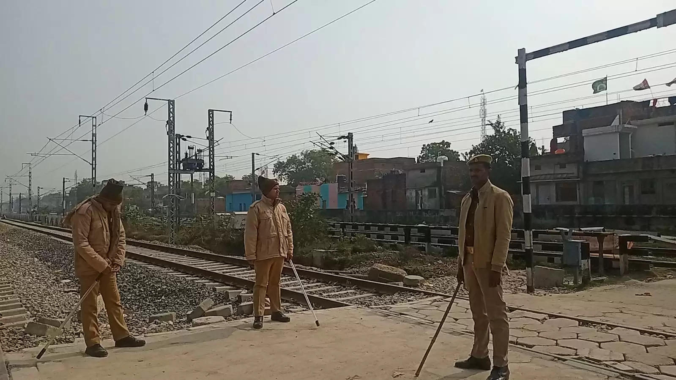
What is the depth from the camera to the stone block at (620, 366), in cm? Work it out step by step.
Edge pixels: (603, 362), (634, 370)
True span across the view: about 28.2 cm
Span in the image = sqrt((634 - 603)^2 + (370 - 362)^2) = 32 px
Focal length: about 560 px
Distance = focal length * true span / span in the image = 560 * 28.2 / 32 = 493.5 cm
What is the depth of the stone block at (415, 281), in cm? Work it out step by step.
Edge pixels: (403, 280), (425, 281)
True span across the view: about 40.4 cm
Span in the image = sqrt((425 - 403)^2 + (281 - 280)^2) = 22 px
Distance = focal length * true span / span in the image = 560 * 40.4 / 22 = 1028.4 cm
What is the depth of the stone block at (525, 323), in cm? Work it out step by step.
Edge pixels: (509, 322), (540, 324)
True span across the view: about 37.2 cm
Span in the image = sqrt((540 - 509)^2 + (324 - 322)^2) = 31 px
Distance = focal length * true span / span in the image = 560 * 37.2 / 31 = 672.0 cm
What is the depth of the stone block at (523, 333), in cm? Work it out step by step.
Edge pixels: (510, 333), (538, 333)
True span across the view: about 30.8 cm
Span in the image = 538 - 510 = 28 px
Distance = focal length * true span / span in the image = 560 * 30.8 / 28 = 616.0 cm
